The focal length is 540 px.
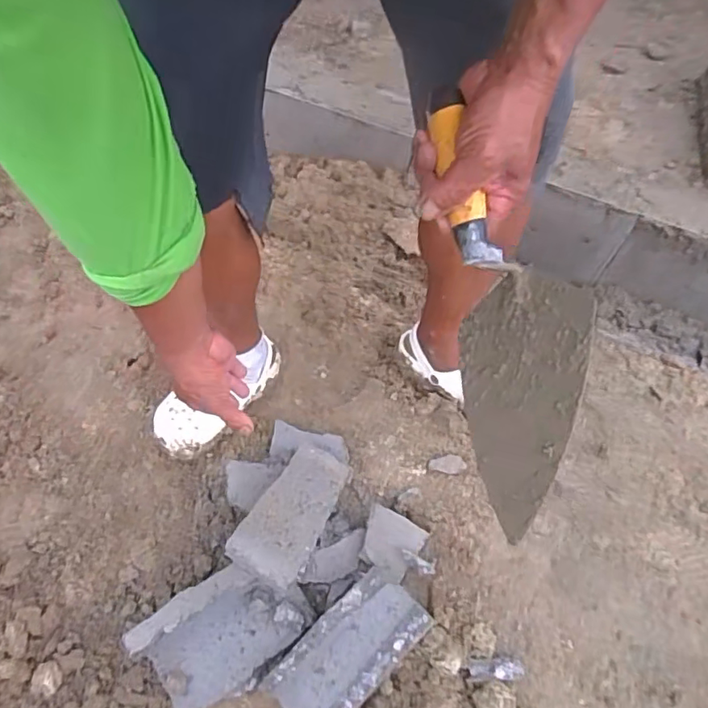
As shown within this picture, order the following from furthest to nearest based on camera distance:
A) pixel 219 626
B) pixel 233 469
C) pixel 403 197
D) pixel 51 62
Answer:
pixel 403 197, pixel 233 469, pixel 219 626, pixel 51 62

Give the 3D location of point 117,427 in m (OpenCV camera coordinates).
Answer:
(-0.394, 0.123, 0.849)

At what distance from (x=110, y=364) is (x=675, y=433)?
94.0cm

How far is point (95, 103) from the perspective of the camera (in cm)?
26.2

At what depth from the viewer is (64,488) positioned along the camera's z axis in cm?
79.3

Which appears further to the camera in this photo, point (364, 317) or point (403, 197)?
point (403, 197)

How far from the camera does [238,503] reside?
73.6cm

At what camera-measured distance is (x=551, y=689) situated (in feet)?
2.10

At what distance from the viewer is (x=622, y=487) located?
81.1 centimetres

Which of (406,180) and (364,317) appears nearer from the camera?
(364,317)

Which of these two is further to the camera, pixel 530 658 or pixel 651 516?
pixel 651 516

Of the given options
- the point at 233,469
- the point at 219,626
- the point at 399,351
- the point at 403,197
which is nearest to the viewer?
the point at 219,626

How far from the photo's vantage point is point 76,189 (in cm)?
29.3

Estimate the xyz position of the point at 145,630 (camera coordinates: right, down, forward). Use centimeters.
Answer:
(-24.7, 32.8, 58.3)

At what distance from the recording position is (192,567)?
72.1 cm

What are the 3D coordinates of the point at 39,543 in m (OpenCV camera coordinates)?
(-0.472, 0.283, 0.737)

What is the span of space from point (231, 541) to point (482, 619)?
0.33 metres

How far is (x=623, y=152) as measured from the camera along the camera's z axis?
4.722ft

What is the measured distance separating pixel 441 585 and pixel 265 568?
9.50 inches

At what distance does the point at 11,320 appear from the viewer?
1.03 meters

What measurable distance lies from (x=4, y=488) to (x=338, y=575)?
0.56 metres

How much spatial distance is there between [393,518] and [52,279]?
86.0 centimetres

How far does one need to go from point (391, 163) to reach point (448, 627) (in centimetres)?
88.8
